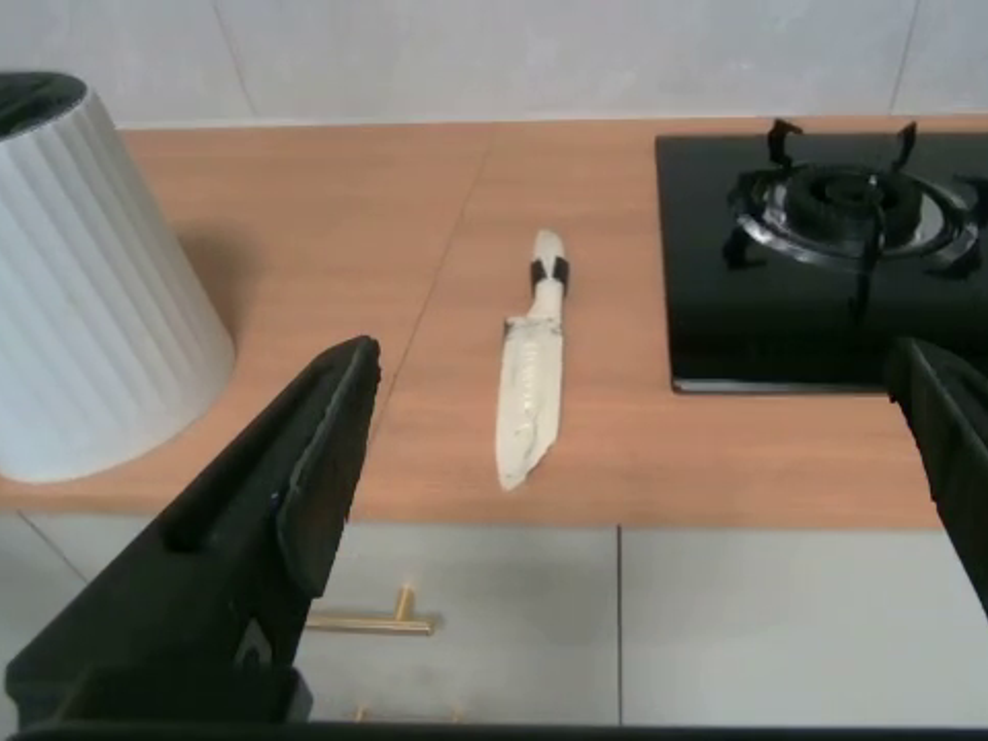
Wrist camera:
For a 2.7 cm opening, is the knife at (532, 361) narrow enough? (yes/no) no
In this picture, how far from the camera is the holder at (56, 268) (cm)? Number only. 35.9
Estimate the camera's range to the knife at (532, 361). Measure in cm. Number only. 46.6
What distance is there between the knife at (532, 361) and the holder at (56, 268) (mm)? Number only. 273
